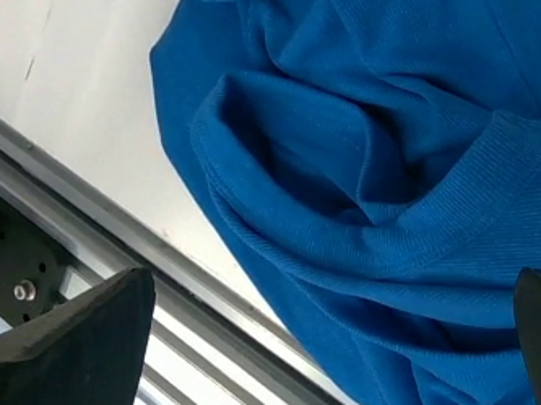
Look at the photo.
Question: Robot, how far forward along the gripper's axis is the blue garment at column 403, row 121 from your fingertips?
Answer: About 12.8 centimeters.

Question: In which direction and by how much should the end effector translate sideways to align with the blue garment at column 403, row 121?
Answer: Roughly 3.1 centimeters to the right for the blue garment at column 403, row 121.

